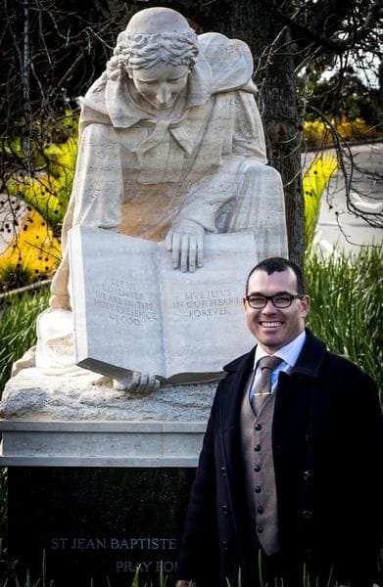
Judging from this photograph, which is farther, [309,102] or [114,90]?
[309,102]

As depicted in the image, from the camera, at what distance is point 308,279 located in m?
9.77

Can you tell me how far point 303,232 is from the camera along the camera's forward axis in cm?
887

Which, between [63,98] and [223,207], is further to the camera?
[63,98]

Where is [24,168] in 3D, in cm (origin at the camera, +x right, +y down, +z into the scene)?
(-123, -92, 923)

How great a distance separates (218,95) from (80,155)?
0.67 m

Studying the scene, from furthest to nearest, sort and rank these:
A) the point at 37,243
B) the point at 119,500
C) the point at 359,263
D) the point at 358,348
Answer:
the point at 37,243 > the point at 359,263 > the point at 358,348 > the point at 119,500

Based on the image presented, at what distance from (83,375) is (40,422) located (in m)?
0.41

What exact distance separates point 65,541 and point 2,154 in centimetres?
470

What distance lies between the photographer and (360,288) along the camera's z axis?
9.51m

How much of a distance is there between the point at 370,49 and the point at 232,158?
3.38 meters

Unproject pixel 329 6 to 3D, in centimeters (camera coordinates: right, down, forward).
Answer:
(98, -205, 888)

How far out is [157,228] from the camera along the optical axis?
18.5 ft

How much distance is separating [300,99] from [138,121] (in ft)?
14.8

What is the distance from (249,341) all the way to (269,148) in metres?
3.80

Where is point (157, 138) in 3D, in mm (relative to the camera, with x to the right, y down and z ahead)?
(-149, -673, 5410)

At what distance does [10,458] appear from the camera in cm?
496

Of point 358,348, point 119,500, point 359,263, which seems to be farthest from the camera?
point 359,263

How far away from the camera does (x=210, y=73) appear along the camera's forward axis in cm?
545

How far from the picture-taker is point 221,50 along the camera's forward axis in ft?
18.6

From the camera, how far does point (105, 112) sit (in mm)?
5379

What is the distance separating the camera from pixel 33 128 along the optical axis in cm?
953

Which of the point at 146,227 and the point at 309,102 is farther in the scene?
the point at 309,102
